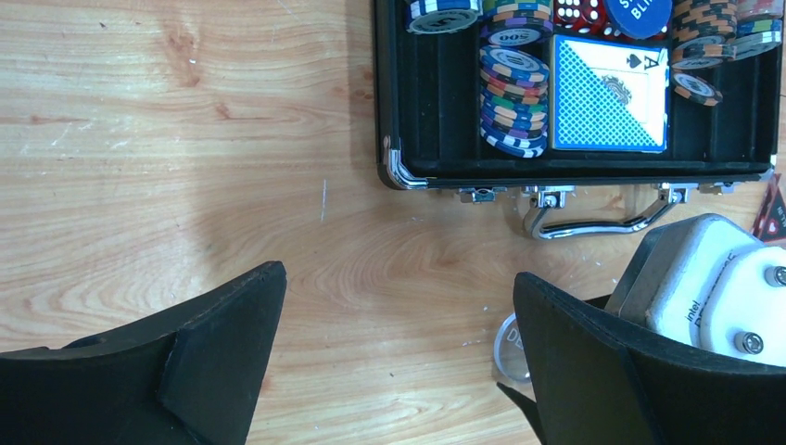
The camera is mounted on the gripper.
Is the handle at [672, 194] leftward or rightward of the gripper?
Right.
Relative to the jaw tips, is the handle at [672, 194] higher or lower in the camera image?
Higher.
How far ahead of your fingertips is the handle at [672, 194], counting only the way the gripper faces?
~10.5 cm.
